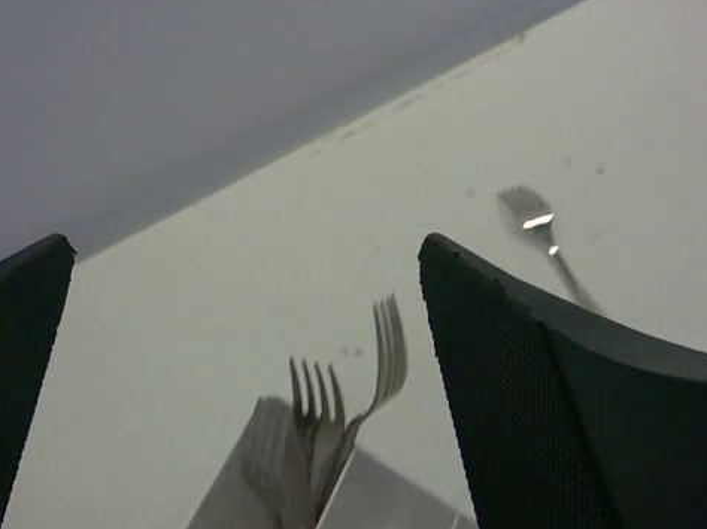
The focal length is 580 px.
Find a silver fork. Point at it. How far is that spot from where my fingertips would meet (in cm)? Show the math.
Where the fingertips would meet: at (238, 275), depth ≈ 14.8 cm
Silver fork: at (263, 458), depth ≈ 27.7 cm
Ahead = object depth − fingertip depth = 27.7 − 14.8 = 12.9 cm
Right of the fingertips ≈ 0.5 cm
Down from the fingertips ≈ 10.9 cm
Total distance = √(ahead² + right² + down²) = √(12.9² + 0.5² + 10.9²) = 16.9 cm
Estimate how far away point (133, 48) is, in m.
0.534
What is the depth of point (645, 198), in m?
0.461
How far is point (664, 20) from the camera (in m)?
0.603
